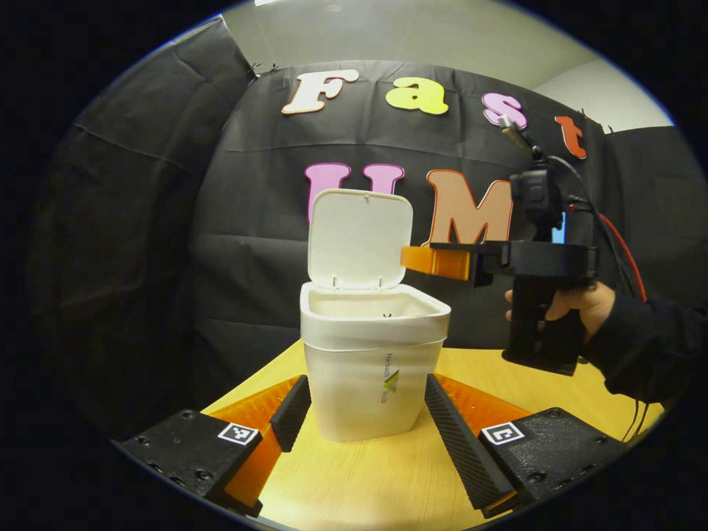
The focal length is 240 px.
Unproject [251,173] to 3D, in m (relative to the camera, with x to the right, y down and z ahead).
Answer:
(-0.370, -0.370, 0.718)

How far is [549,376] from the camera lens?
389mm

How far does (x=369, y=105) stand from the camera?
640 mm

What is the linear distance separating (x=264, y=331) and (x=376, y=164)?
2.459 ft

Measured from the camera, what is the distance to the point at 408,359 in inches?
10.60

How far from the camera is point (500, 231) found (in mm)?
640

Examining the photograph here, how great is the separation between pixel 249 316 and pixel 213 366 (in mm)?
368

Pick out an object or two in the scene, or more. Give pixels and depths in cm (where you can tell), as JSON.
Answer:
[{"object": "dark sleeve", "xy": [644, 346]}, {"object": "wooden tabletop", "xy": [371, 487]}, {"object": "white desktop bin", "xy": [371, 383], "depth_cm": 26.6}]

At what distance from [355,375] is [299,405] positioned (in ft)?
0.52

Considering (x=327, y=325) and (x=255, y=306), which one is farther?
(x=255, y=306)

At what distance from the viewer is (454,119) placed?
607 millimetres

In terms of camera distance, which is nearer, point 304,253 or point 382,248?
point 382,248

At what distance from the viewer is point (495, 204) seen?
618 mm

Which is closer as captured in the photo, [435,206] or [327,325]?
[327,325]

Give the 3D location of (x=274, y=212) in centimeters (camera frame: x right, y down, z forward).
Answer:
(-26.6, -19.9, 73.0)

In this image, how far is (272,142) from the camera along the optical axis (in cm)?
70.5

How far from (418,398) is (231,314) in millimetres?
732

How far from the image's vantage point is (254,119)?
695 mm
